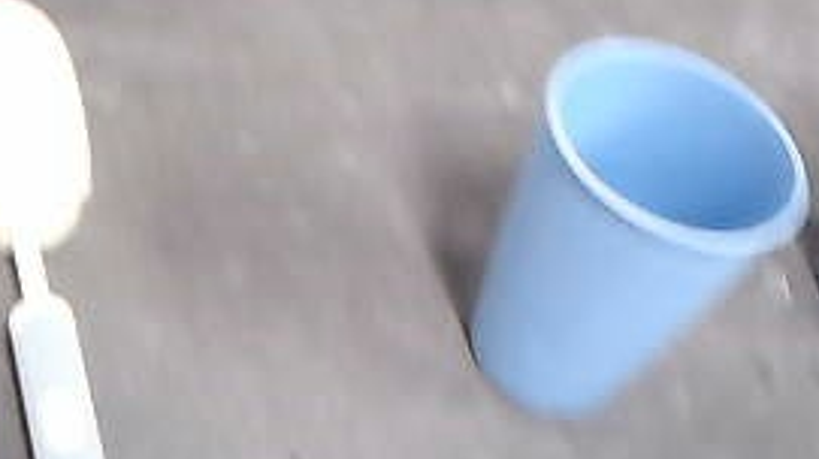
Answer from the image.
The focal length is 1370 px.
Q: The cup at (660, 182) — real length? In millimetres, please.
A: From one end to the other, the cup at (660, 182) is roughly 116mm.
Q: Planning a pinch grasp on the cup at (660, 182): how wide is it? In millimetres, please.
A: The true width of the cup at (660, 182) is 73mm.
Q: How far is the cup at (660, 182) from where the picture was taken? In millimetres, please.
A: Seen from the camera, the cup at (660, 182) lies at a depth of 452mm.
